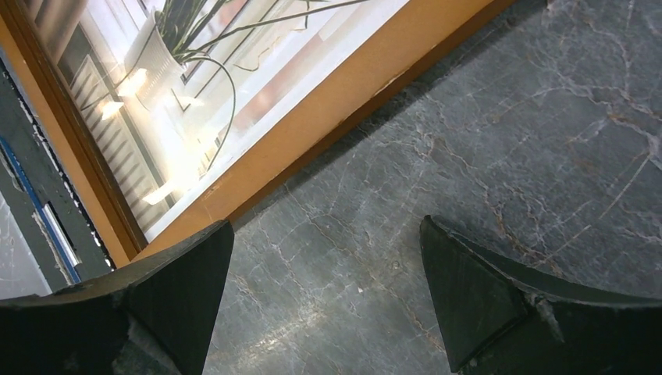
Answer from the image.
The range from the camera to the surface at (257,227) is 0.202 m.
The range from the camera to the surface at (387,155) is 0.156 m.
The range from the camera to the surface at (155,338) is 0.083 m.
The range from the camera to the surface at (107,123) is 0.253 m.
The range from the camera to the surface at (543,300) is 0.064 m.
